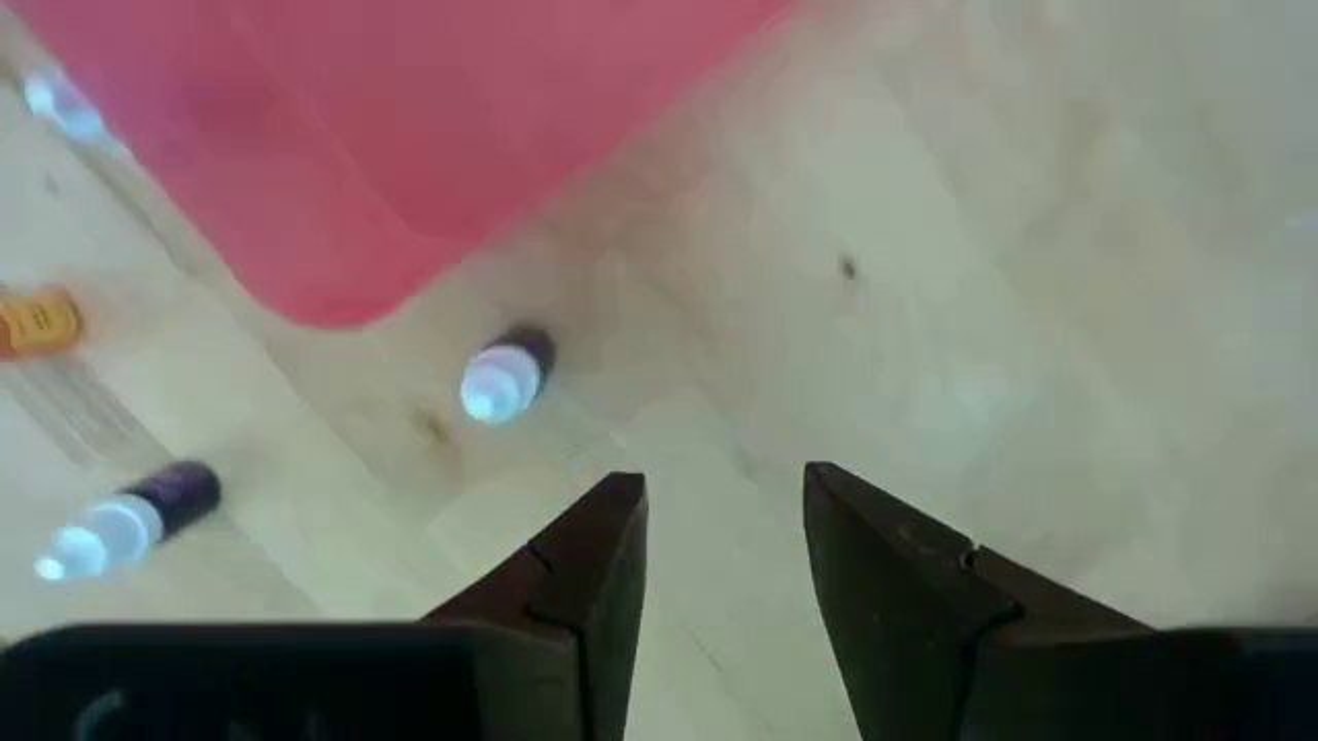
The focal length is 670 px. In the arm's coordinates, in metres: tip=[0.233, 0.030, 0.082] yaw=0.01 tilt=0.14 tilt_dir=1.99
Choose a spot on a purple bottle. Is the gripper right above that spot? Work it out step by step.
Purple bottle: at (505, 377)
Where the gripper would land: (716, 368)
Error right in the picture ≈ -0.051 m
Error up in the picture ≈ 0.005 m
Picture right, in the arm's axes = (cos(yaw), sin(yaw)) = (cos(0.01), sin(0.01)) = (1.000, 0.010)
Picture up, in the arm's axes = (-sin(yaw), cos(yaw)) = (-0.010, 1.000)
Move = error right × picture right + error up × picture up = -0.051 × (1.000, 0.010) + 0.005 × (-0.010, 1.000) = (-0.051, 0.004) m
Goal = tip + move = (0.233, 0.030) + (-0.051, 0.004) = (0.182, 0.034) m
Distance to move = √((-0.051)² + 0.004²) = 0.051 m
Lined up (within 0.02 m)? 0.051 ≥ 0.02, so no
